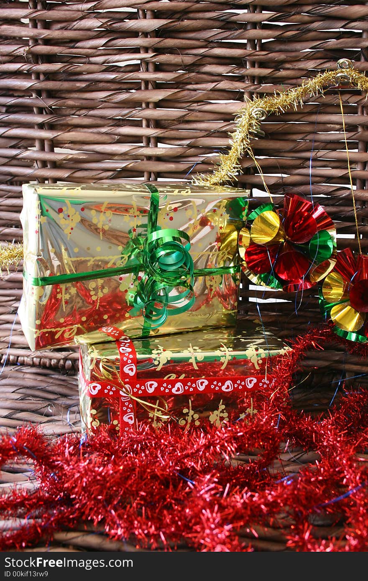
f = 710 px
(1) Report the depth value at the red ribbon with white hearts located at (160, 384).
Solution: 70.9 centimeters
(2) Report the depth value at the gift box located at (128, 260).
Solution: 73.7 centimeters
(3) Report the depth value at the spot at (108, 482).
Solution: 60.5 centimeters
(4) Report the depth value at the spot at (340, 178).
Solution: 81.8 centimeters
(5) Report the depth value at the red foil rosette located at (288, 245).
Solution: 74.9 centimeters
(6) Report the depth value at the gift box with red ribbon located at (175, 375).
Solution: 71.2 centimeters
